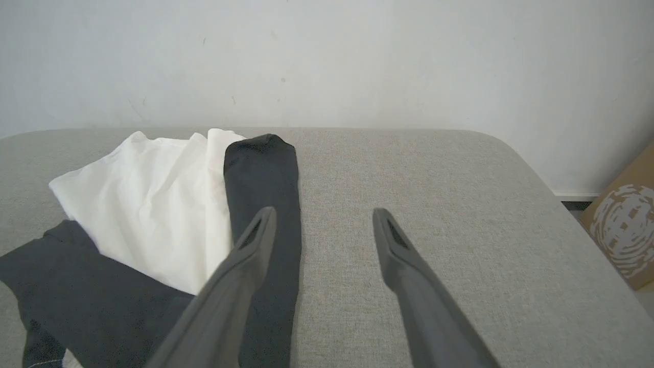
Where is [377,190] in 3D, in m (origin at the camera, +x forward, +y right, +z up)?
(0.332, 0.068, -0.009)

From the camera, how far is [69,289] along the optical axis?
0.198m

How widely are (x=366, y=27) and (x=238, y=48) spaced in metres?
0.258

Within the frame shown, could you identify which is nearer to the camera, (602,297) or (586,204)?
(602,297)

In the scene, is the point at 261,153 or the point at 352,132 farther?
the point at 352,132

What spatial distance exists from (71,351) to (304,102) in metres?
0.539

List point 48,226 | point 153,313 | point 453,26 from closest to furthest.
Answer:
point 153,313 → point 48,226 → point 453,26

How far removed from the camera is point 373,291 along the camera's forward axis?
9.23 inches

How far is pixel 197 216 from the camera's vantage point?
0.292 meters

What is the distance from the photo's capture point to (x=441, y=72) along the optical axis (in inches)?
20.58

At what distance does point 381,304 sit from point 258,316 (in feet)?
0.353

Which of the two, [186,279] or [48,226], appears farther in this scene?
[48,226]

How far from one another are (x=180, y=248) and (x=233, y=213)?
0.063m

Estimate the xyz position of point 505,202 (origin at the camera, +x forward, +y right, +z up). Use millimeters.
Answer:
(326, 235, -25)

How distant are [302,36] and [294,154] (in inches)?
10.45

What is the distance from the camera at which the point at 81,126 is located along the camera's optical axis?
667 millimetres

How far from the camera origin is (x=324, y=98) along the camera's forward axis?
1.896 ft

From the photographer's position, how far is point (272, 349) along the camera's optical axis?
19.4 cm

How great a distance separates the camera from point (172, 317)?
0.655ft

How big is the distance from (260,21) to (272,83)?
0.122m

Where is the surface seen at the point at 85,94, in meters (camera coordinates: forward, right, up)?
(0.597, -0.595, 0.221)

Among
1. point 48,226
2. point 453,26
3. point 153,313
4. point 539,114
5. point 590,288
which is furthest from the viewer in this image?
point 539,114

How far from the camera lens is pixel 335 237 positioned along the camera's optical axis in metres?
0.274
